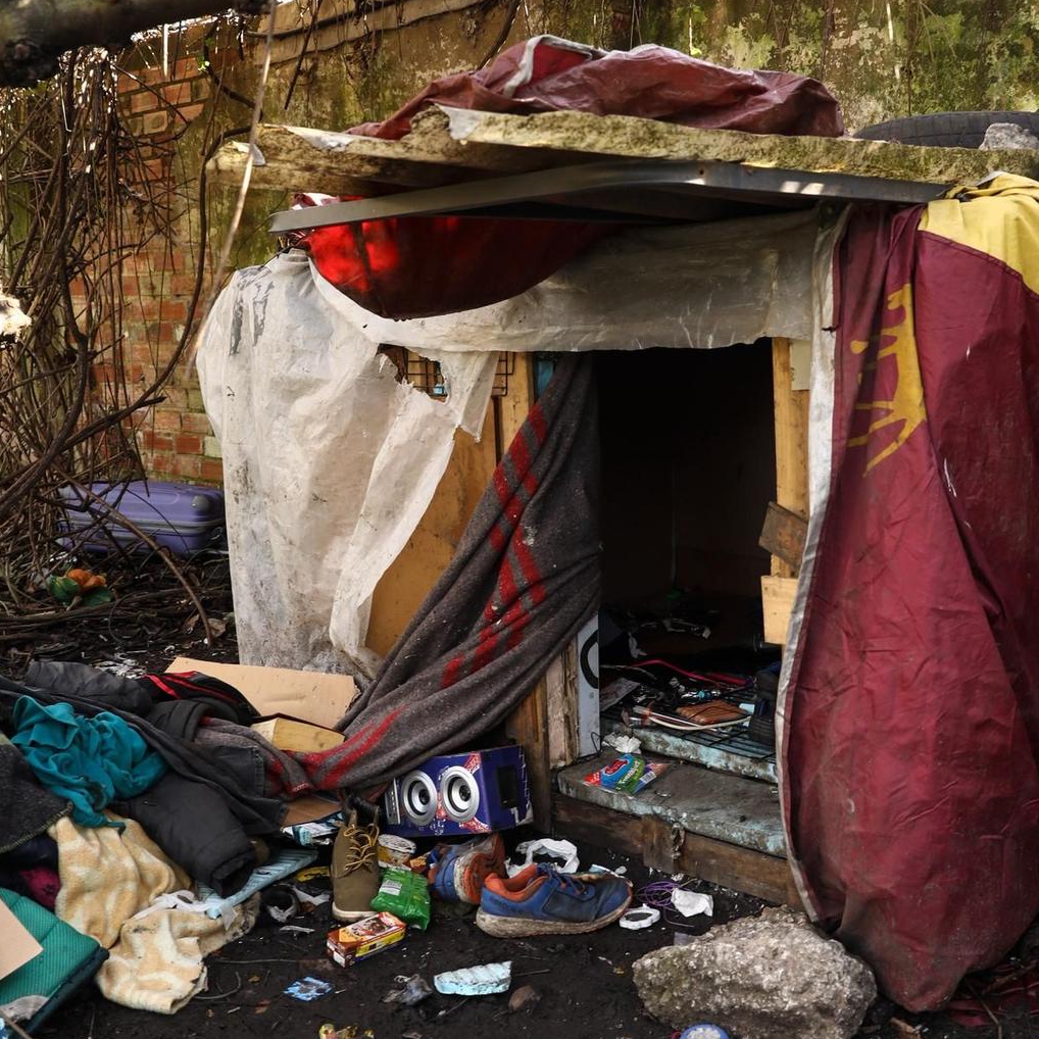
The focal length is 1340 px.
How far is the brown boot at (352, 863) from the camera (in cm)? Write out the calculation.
Endpoints: (350, 805), (355, 919)
True size ≈ 32.1 cm
Size in pixels = √((355 - 350)² + (919 - 805)²) = 114 px
Depth = focal length · true size / size in pixels = 1340 · 32.1 / 114 = 377.3 cm
